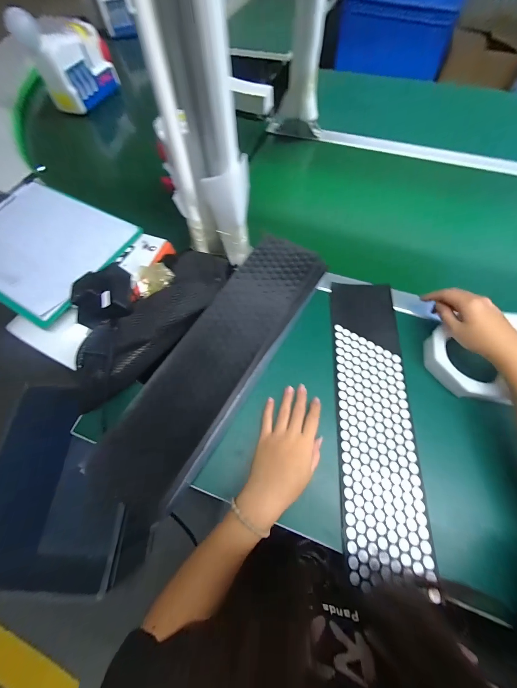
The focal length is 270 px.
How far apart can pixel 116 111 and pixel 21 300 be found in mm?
757

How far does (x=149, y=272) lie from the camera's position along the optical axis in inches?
15.91

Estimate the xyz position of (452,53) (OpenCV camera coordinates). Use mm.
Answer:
(1267, -1896, 1709)

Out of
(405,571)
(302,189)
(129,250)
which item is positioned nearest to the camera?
(405,571)

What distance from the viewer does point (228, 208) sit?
1.245 feet

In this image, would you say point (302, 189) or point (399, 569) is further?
point (302, 189)

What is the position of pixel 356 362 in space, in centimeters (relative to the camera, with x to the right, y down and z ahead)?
(14.8, 2.8, 40.2)

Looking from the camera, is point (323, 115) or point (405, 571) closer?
point (405, 571)

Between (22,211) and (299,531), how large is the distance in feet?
2.39

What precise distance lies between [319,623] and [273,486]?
111 millimetres

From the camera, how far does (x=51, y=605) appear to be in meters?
0.55

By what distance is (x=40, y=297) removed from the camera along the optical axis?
42.4 cm

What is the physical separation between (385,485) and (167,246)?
19.40 inches

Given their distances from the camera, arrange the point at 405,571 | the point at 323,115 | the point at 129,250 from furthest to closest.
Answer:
the point at 323,115 > the point at 129,250 > the point at 405,571

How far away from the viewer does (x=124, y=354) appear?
1.148ft

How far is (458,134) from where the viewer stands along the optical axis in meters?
1.02

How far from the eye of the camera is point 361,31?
1.42 m

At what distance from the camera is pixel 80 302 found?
14.20 inches

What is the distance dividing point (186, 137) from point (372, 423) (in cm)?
43.5

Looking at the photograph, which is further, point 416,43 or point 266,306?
point 416,43

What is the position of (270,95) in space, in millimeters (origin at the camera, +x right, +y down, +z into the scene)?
(32, -649, 689)

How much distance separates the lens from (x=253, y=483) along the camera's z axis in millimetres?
302
